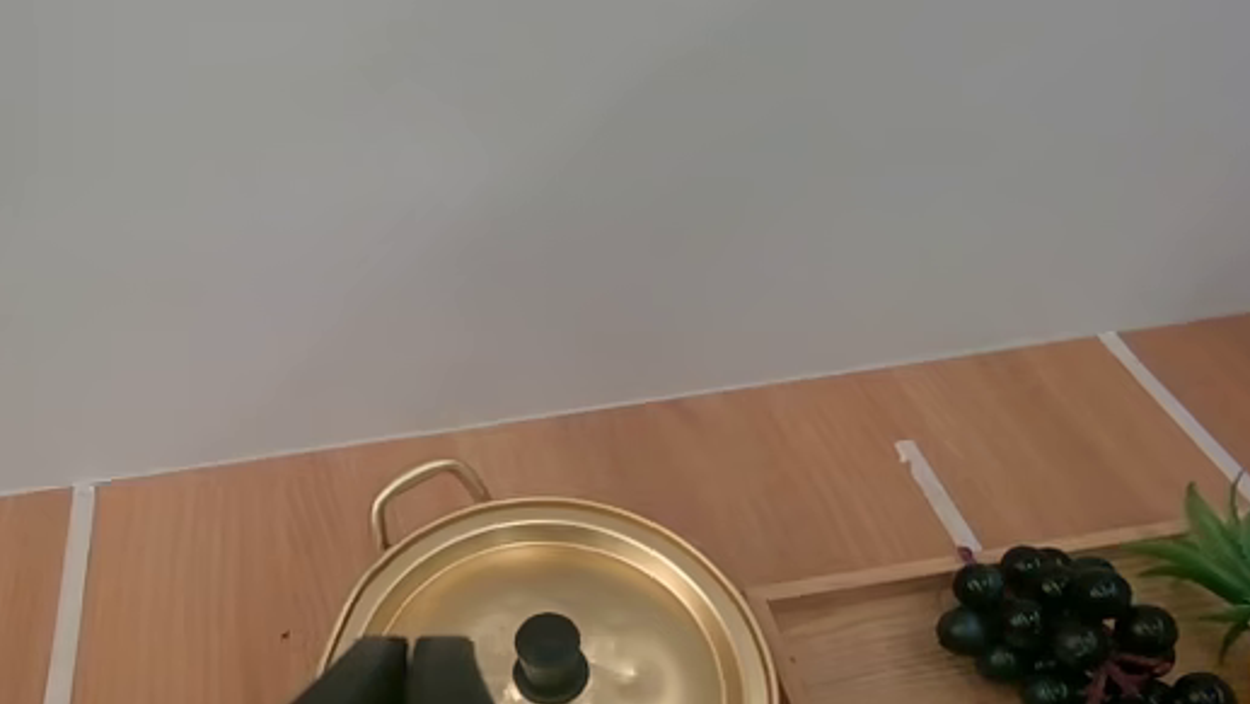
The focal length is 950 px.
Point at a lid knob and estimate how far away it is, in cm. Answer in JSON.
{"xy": [550, 671], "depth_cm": 33.0}
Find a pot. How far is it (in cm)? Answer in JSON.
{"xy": [625, 659], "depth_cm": 35.8}
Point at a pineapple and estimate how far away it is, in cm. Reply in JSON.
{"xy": [1219, 555], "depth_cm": 40.7}
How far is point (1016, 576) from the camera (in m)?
0.41
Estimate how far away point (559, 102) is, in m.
0.40
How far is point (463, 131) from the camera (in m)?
0.40
